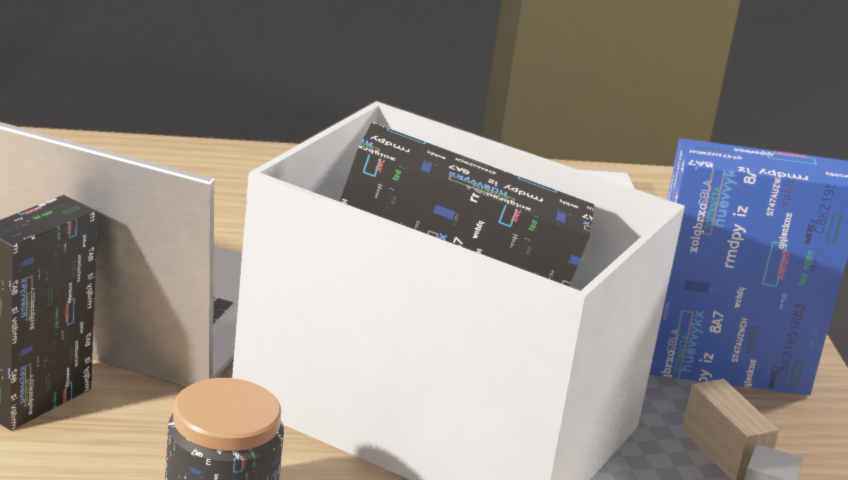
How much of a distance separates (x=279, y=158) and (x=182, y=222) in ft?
0.312

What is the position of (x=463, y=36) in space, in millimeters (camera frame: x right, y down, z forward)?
(93, -481, 4050)

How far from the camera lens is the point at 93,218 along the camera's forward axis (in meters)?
1.391

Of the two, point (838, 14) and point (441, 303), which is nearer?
point (441, 303)

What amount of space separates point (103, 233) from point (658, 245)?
459 mm

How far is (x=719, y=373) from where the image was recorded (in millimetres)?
1597

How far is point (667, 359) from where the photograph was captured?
5.227 feet

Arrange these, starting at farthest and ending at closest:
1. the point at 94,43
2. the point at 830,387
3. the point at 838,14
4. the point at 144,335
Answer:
the point at 838,14 > the point at 94,43 > the point at 830,387 > the point at 144,335

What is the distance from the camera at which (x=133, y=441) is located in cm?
141.2

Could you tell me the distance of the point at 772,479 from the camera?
1.407 meters

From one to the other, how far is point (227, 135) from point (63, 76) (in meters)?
0.415

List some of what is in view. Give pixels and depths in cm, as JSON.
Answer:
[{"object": "block", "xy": [726, 426], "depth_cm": 146.3}, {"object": "jar", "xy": [225, 432], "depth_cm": 126.3}]

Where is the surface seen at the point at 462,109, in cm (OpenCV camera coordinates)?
(8.2, -27.9, 365.9)

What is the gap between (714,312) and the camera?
5.143 feet

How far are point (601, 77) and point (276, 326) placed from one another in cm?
165.1

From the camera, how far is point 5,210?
1.453m

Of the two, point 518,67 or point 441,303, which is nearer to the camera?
point 441,303

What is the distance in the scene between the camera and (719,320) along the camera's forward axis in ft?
5.155
